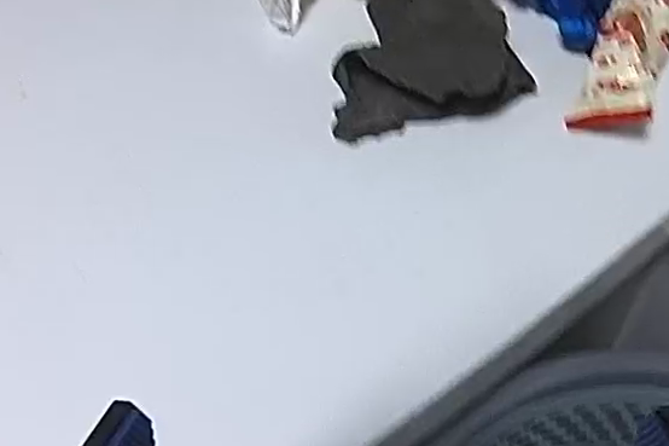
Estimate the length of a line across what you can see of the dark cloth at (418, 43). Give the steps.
Actual size ~ 8.8 cm
Endpoints: (335, 76), (501, 11)
Size in the image = sqrt((501 - 335)**2 + (76 - 11)**2) = 178 px
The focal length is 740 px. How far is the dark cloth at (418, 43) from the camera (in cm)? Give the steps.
Distance = focal length * actual size / size in the image = 740 * 8.8 / 178 = 36.6 cm
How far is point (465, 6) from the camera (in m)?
0.355
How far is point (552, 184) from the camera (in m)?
0.336
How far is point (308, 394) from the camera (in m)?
0.271
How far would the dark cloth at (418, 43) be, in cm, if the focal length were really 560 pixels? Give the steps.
Distance = focal length * actual size / size in the image = 560 * 8.8 / 178 = 27.7 cm
